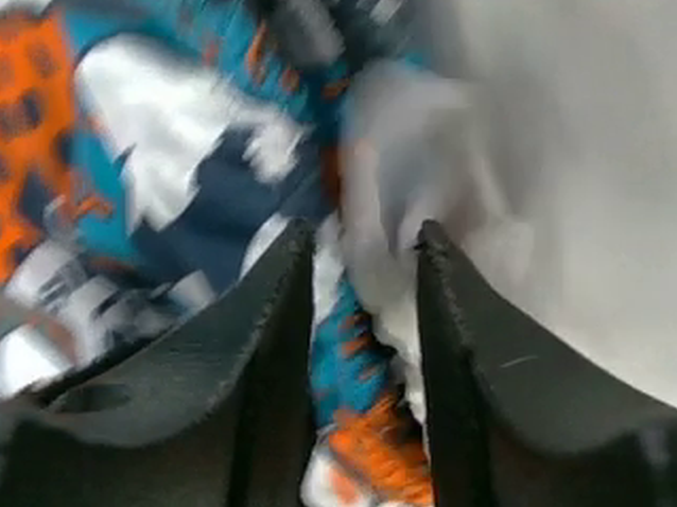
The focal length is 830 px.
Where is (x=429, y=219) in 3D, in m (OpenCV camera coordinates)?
(0.017, -0.007, 0.156)

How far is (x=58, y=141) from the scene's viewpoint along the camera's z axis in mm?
230

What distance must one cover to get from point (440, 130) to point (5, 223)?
0.181m

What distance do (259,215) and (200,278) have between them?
3.0 cm

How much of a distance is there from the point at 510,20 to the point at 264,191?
0.190 ft

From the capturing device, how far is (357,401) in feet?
0.562

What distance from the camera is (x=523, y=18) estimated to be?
147 millimetres

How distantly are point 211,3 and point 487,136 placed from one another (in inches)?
2.31

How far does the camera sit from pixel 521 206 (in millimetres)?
164

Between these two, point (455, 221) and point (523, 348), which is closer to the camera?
point (523, 348)

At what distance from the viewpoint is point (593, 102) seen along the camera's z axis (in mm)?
145

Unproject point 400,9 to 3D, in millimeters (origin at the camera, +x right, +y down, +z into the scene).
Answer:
(11, -45, 150)

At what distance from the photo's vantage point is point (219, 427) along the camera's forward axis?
0.074 m

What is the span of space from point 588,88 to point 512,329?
0.060 metres

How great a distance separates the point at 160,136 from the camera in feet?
0.575

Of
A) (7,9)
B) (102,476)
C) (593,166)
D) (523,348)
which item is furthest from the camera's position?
(7,9)

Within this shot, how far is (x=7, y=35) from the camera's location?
220 millimetres

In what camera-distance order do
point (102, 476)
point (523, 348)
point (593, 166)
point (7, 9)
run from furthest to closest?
1. point (7, 9)
2. point (593, 166)
3. point (523, 348)
4. point (102, 476)

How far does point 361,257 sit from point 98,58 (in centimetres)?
7.2

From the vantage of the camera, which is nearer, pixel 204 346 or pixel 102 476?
pixel 102 476

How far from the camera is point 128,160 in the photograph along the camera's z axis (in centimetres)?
18.7

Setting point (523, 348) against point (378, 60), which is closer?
point (523, 348)

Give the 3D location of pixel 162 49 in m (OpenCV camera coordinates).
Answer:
(-0.035, -0.041, 0.165)
